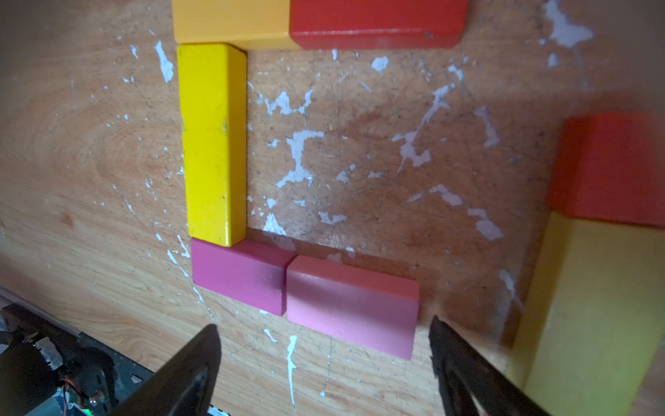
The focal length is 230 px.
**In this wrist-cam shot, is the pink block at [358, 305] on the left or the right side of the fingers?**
Right

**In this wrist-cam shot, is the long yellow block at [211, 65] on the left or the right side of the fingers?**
Left

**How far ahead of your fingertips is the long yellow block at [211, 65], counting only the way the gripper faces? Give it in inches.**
2.3 inches

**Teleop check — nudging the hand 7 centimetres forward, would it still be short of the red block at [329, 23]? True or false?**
False

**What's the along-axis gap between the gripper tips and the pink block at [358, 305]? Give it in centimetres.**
1.2 centimetres

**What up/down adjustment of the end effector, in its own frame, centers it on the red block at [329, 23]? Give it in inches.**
4.1 inches up

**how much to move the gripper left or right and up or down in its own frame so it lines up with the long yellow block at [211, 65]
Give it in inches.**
2.1 inches left / 3.7 inches up

